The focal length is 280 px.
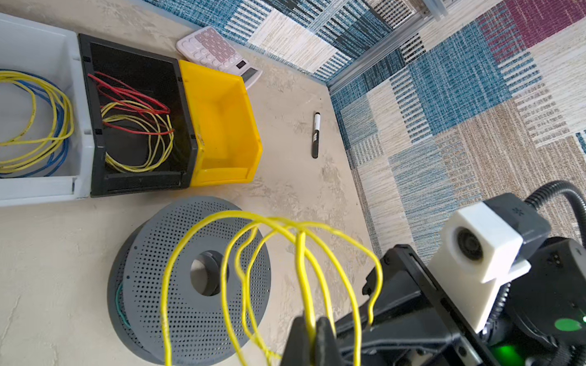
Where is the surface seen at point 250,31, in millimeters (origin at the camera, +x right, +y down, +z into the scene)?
(-102, -350, 684)

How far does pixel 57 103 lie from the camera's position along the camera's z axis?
14.17 inches

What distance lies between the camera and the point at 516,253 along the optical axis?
5.61 inches

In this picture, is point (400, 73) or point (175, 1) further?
point (400, 73)

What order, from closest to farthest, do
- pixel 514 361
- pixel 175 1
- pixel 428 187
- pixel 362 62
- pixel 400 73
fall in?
1. pixel 514 361
2. pixel 175 1
3. pixel 428 187
4. pixel 400 73
5. pixel 362 62

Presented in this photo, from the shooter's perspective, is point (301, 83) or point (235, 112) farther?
point (301, 83)

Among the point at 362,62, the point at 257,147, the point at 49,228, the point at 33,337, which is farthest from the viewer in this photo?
the point at 362,62

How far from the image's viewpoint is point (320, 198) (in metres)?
0.695

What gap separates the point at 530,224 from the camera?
0.468 ft

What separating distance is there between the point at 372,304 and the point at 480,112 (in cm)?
66.6

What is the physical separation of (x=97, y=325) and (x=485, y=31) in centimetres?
90.8

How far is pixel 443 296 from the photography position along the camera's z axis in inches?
7.56

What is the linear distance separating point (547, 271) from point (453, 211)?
55.5cm

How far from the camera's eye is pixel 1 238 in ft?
1.034

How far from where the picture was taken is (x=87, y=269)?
0.353m

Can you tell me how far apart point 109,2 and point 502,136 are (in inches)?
32.75

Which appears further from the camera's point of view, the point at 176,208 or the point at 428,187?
the point at 428,187

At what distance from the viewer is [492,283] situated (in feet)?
0.515

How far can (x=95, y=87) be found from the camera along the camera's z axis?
34.5 centimetres

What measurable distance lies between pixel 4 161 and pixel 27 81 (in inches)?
3.75

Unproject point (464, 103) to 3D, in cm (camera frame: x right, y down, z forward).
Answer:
(44.0, -19.1, 66.9)

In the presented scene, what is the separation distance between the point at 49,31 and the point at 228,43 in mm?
339

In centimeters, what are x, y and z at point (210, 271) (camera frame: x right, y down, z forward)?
(-12.3, 12.5, 43.5)
